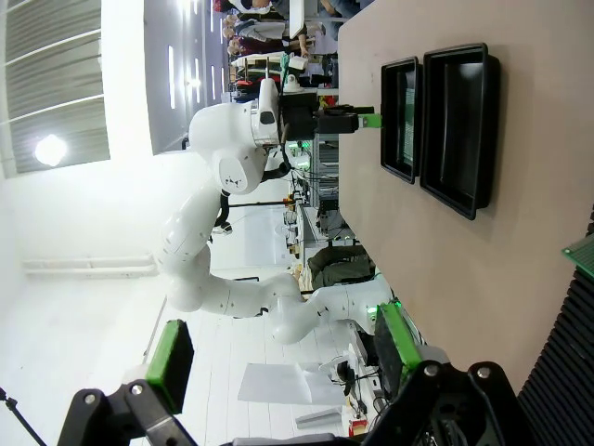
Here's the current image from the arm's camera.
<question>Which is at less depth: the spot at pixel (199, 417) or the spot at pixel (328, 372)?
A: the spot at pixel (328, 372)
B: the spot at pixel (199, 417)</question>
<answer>A</answer>
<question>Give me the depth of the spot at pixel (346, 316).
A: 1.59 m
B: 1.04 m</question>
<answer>B</answer>
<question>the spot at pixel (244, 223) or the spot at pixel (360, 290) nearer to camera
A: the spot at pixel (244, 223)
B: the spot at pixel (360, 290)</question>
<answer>B</answer>
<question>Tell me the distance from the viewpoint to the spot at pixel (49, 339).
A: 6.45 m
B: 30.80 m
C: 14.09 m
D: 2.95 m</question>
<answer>D</answer>
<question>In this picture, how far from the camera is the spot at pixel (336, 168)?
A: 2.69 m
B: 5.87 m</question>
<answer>A</answer>
